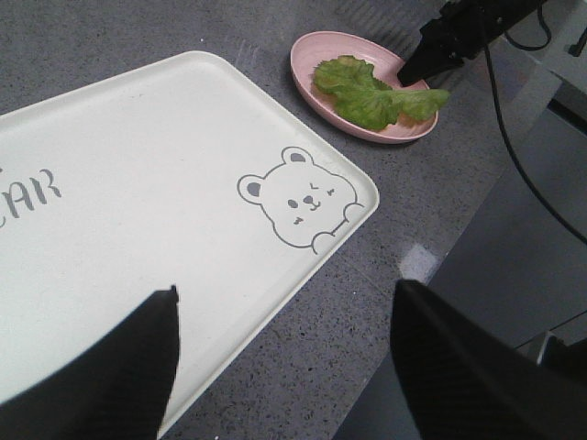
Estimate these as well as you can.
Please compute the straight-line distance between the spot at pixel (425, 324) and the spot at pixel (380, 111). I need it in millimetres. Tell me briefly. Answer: roughly 469 millimeters
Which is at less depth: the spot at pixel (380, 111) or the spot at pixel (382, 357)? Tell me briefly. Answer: the spot at pixel (382, 357)
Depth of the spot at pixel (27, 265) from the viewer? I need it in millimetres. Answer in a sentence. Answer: I'd say 311 millimeters.
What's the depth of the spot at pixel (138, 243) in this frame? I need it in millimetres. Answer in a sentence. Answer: It's 347 millimeters away.
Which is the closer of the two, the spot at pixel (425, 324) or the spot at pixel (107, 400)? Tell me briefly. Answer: Closer: the spot at pixel (107, 400)
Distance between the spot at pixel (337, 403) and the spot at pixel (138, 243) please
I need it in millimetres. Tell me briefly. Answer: Just about 188 millimeters.
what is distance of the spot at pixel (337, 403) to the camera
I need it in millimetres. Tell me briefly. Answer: Somewhere near 325 millimeters.
